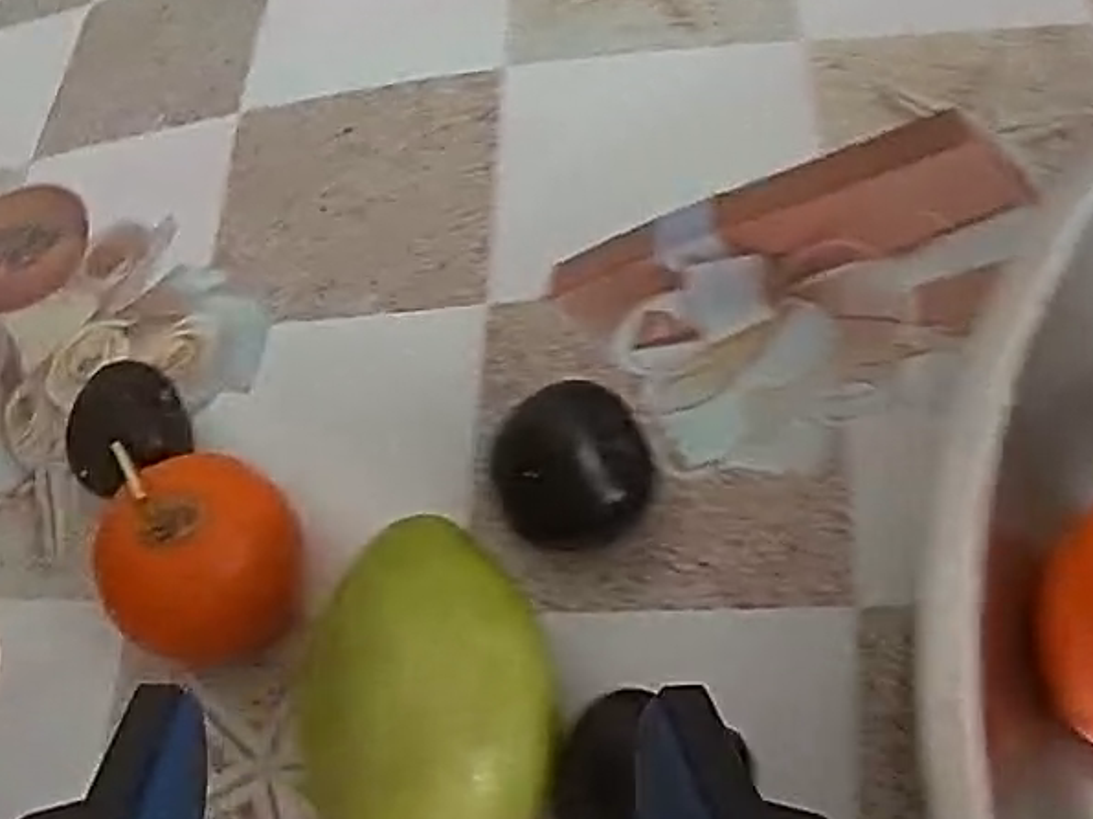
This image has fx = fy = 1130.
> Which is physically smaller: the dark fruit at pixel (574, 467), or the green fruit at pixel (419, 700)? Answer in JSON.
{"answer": "dark fruit"}
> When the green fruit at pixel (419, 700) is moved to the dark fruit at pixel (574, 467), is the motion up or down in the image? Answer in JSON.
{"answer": "up"}
